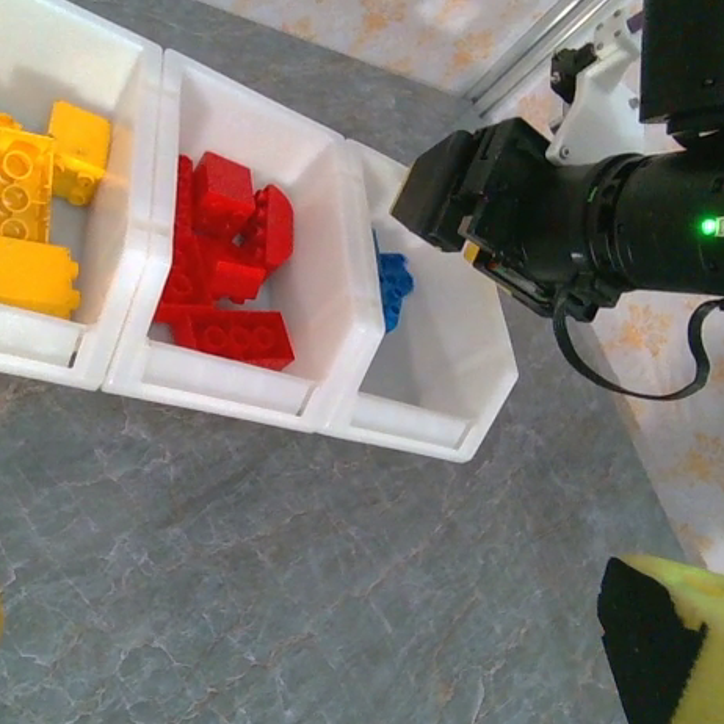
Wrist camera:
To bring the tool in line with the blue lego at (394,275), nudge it right.
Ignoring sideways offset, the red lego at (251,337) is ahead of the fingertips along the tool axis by 24.9cm.
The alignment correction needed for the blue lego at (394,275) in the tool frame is 7.1cm to the right and 6.5cm down.
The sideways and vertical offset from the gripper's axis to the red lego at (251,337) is 2.5cm to the left and 6.7cm down.
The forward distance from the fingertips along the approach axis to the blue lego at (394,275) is 36.0cm.
